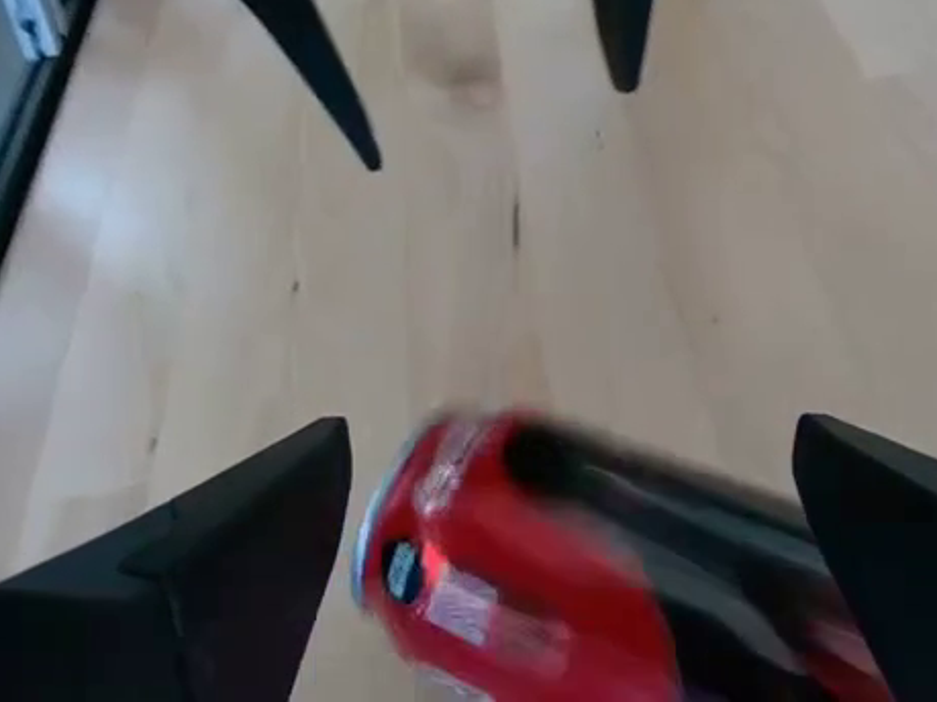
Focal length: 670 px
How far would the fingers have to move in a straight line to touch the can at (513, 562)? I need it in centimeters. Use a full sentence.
Measured at the fingertips, my distance to the can at (513, 562) is 3 cm.
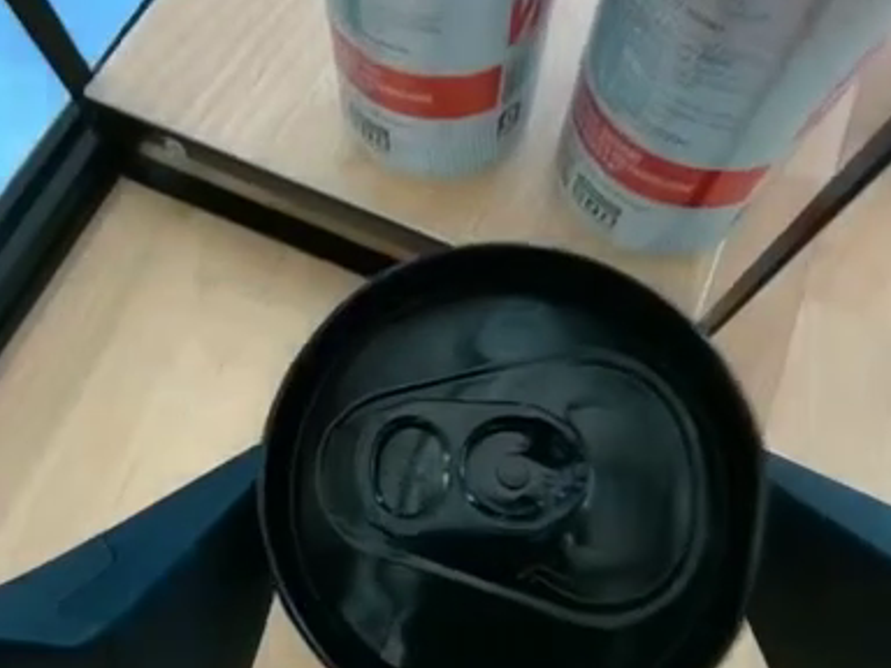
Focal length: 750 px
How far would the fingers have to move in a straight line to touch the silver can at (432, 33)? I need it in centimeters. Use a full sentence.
Measured at the fingertips, my distance to the silver can at (432, 33) is 10 cm.
